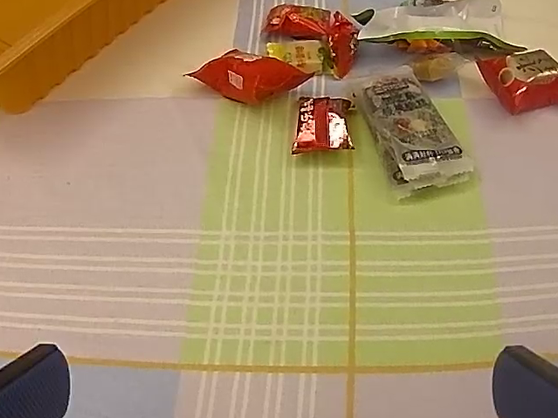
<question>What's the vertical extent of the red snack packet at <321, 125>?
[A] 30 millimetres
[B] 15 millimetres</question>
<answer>[B] 15 millimetres</answer>
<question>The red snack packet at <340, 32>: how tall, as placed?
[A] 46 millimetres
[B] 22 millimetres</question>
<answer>[B] 22 millimetres</answer>
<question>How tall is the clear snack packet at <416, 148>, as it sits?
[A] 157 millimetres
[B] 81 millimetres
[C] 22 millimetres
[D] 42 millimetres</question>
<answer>[C] 22 millimetres</answer>
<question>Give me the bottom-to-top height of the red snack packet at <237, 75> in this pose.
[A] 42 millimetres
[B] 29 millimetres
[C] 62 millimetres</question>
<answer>[B] 29 millimetres</answer>
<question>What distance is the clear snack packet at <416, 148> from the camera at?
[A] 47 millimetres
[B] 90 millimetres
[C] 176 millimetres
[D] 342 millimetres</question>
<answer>[D] 342 millimetres</answer>
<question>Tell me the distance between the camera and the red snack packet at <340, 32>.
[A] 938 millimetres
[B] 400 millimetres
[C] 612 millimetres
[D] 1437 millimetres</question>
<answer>[B] 400 millimetres</answer>
